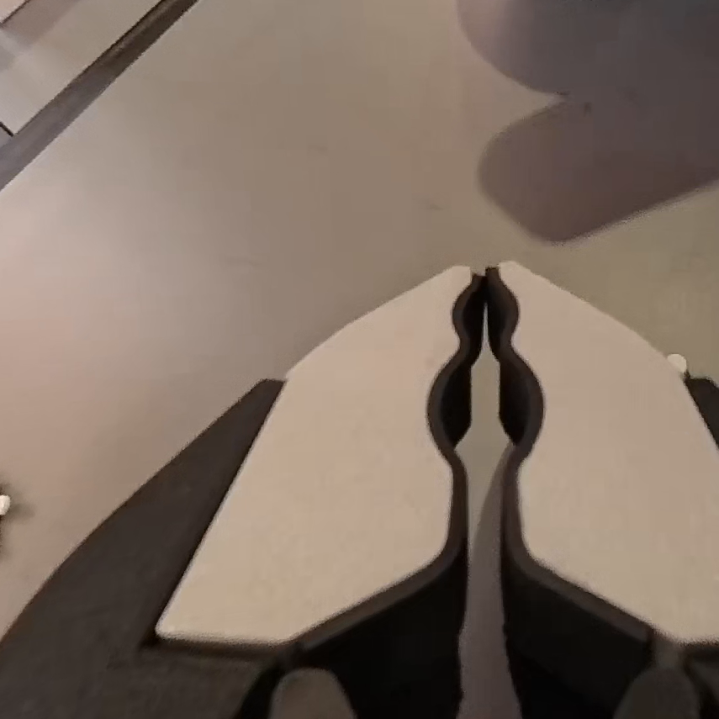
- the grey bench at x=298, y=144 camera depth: 247 mm
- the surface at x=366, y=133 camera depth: 235 mm
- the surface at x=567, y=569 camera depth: 68 mm
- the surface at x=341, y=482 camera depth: 82 mm
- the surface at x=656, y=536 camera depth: 69 mm
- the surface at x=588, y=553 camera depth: 69 mm
